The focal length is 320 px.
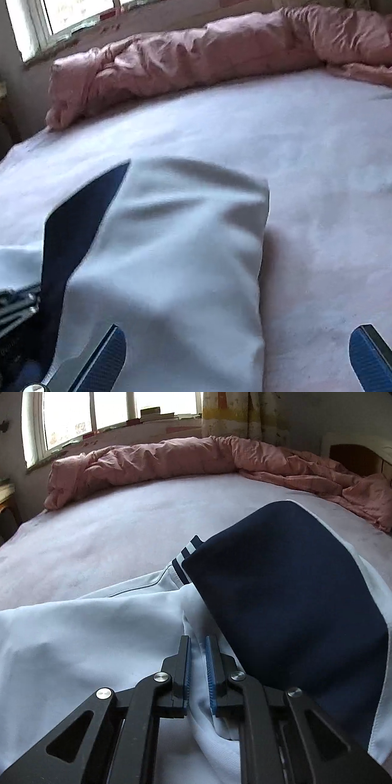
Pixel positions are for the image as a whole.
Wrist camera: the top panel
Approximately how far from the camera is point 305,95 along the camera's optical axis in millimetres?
634

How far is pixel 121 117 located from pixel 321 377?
834 millimetres

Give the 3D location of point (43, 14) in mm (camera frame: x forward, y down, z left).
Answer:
(1361, -997, 845)

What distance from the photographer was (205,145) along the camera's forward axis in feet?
1.640

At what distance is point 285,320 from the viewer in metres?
0.192

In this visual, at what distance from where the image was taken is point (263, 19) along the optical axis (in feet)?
2.913

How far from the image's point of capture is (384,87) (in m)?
0.596

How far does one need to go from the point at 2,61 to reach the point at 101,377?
1810 mm

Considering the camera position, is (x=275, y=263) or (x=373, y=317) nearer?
(x=373, y=317)

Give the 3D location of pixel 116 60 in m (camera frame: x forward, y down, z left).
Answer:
(0.976, -0.459, 0.275)

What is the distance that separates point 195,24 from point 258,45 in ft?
1.345

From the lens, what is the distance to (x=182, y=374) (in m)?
0.118

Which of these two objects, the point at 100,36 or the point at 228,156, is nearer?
the point at 228,156

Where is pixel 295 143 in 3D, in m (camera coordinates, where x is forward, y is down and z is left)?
(0.429, -0.076, -0.139)

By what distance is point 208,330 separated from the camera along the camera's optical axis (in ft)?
0.443

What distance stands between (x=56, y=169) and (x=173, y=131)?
26.6cm

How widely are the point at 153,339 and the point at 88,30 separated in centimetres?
145.8

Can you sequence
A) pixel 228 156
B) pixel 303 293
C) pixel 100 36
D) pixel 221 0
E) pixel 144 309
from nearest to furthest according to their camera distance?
pixel 144 309 → pixel 303 293 → pixel 228 156 → pixel 221 0 → pixel 100 36

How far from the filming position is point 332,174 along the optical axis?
1.111ft

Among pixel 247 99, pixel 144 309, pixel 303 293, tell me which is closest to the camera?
pixel 144 309

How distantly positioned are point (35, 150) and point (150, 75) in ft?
1.398

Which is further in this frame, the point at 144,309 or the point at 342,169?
the point at 342,169

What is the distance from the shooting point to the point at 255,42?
86.7 cm
